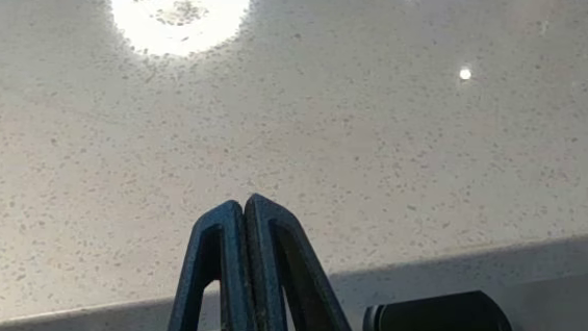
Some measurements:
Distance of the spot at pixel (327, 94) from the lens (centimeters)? Roughly 47.6 centimeters.
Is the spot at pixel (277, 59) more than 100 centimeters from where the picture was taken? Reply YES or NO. NO.
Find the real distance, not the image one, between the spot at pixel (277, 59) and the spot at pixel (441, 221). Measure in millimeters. Roughly 185 millimeters.
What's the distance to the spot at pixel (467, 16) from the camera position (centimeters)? Roughly 54.4 centimeters.
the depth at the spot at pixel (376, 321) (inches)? Roughly 37.1 inches.
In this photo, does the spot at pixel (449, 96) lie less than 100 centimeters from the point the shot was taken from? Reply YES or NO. YES.
